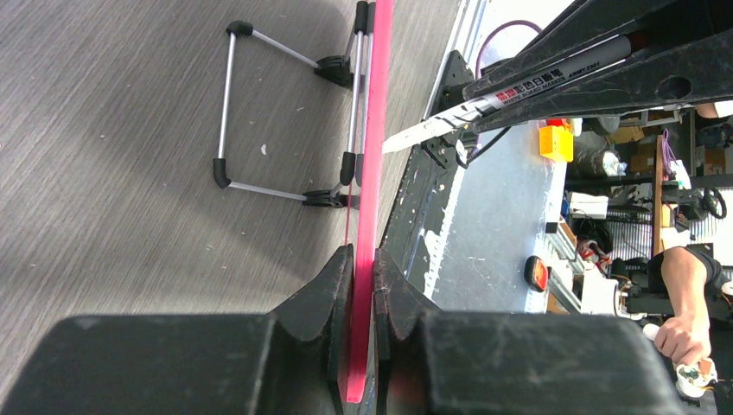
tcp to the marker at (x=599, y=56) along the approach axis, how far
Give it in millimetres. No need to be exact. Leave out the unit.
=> 69
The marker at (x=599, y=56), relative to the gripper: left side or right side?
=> right
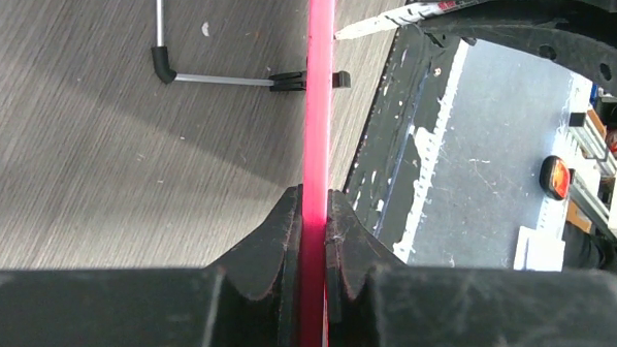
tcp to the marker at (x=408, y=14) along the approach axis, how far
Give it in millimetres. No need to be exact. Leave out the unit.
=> 131
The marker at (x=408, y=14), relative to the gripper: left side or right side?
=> right
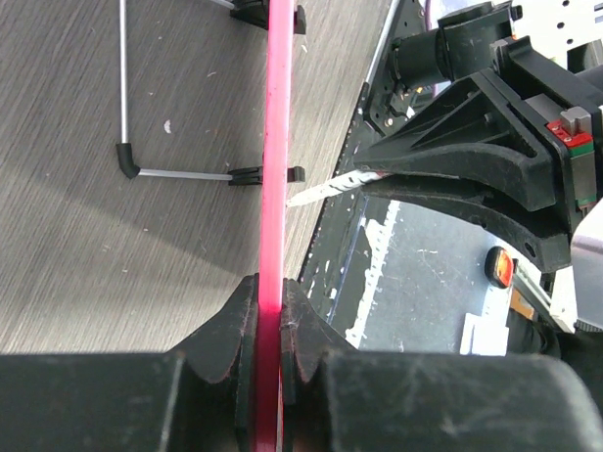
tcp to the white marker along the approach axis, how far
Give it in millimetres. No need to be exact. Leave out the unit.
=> 108
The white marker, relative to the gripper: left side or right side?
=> right
